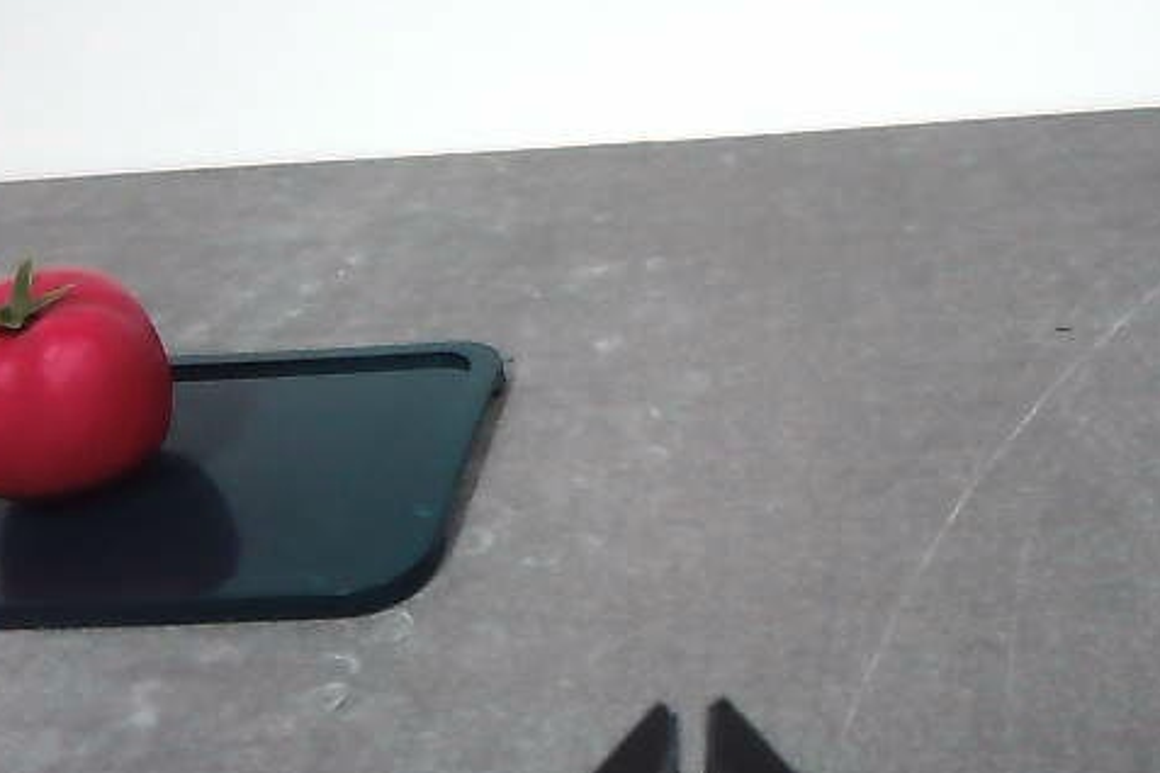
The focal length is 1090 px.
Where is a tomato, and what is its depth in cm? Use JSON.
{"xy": [42, 377], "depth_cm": 34.4}
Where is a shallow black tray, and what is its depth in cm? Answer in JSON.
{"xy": [329, 506], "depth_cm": 36.5}
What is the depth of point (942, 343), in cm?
43.9
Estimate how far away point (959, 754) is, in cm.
26.4
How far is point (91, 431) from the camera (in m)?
0.355
